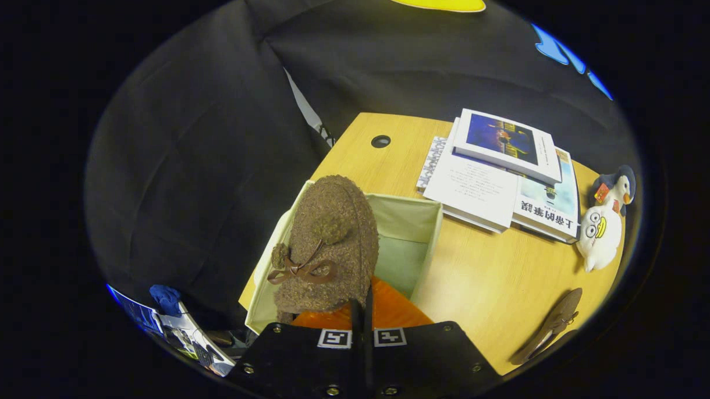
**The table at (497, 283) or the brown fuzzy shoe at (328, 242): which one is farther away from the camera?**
the table

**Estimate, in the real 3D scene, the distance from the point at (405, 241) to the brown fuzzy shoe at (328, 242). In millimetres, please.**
about 241 mm

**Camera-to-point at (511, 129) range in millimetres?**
about 262 mm

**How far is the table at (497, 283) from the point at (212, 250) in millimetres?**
about 947 mm

